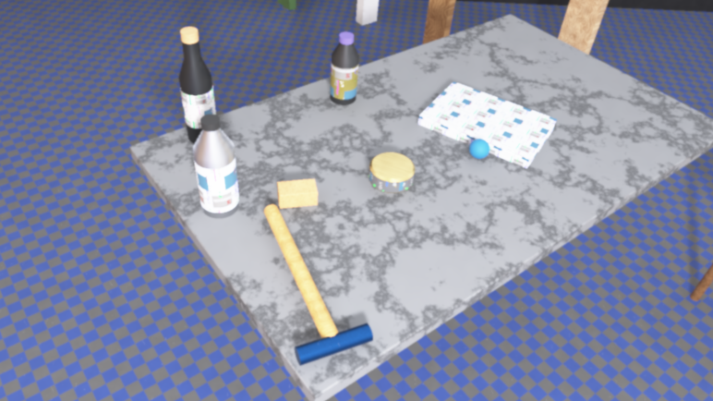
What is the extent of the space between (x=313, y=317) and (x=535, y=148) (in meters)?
0.597

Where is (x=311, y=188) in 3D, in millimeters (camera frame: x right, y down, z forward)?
(-79, -21, 1051)

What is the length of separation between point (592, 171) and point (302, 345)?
70.0 centimetres

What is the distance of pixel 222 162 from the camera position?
0.947 metres

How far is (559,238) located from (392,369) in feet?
2.593

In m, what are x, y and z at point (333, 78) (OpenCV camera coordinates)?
(-0.049, -0.262, 1.267)

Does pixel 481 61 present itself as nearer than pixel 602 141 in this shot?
No

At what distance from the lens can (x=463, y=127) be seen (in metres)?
1.233

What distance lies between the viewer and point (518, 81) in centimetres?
142.0

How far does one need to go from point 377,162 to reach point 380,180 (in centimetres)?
4.4

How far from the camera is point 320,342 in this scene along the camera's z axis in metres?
0.830

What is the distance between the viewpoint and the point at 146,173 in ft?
3.675

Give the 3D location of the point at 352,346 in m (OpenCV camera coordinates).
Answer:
(-0.006, 0.205, 0.844)

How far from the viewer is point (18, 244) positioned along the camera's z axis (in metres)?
1.910

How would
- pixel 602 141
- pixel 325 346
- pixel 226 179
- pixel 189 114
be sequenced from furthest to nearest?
1. pixel 602 141
2. pixel 189 114
3. pixel 226 179
4. pixel 325 346

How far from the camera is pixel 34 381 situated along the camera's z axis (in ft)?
5.161

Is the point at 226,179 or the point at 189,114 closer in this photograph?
the point at 226,179

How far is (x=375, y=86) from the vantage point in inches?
53.81

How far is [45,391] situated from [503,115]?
1.354 m

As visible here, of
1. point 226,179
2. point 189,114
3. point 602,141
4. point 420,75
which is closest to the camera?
point 226,179

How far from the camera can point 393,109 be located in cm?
130.3

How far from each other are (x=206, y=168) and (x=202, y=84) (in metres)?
0.214
